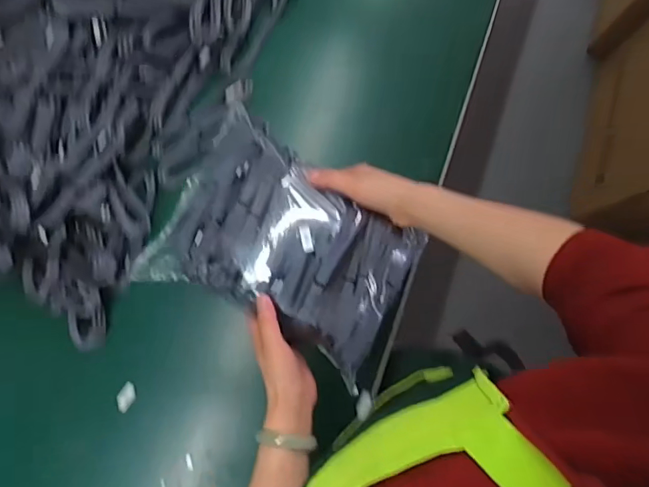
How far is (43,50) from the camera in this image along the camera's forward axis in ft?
1.92

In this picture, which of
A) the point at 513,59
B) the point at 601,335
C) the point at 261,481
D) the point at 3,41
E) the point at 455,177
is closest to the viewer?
the point at 601,335

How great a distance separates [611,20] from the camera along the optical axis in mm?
1397

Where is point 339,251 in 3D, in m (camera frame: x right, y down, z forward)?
(0.015, 0.008, 0.525)

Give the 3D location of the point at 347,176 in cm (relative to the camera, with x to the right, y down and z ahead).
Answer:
(2.3, -6.8, 50.8)

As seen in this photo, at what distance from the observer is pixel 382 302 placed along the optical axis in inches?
21.03

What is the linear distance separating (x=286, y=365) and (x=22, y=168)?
38.0cm

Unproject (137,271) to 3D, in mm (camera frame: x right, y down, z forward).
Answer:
(-214, 32, 569)

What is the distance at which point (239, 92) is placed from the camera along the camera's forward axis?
2.222 ft

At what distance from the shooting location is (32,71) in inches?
22.91

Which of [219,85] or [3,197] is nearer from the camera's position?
[3,197]

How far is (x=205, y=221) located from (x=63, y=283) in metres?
0.21

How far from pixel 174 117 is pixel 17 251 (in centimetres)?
25.3

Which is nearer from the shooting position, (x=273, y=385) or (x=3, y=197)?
(x=273, y=385)

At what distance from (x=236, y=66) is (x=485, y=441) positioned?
601mm

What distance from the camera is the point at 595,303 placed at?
0.33 meters

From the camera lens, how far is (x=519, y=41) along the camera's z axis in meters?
1.57

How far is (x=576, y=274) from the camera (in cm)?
36.7

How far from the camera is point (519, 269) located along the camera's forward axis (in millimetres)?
435

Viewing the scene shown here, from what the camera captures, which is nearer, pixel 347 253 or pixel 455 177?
pixel 347 253

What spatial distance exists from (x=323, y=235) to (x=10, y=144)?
380mm

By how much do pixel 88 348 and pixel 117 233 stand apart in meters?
0.15

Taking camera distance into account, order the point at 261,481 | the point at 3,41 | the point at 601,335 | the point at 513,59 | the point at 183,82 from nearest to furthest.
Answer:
the point at 601,335
the point at 261,481
the point at 3,41
the point at 183,82
the point at 513,59
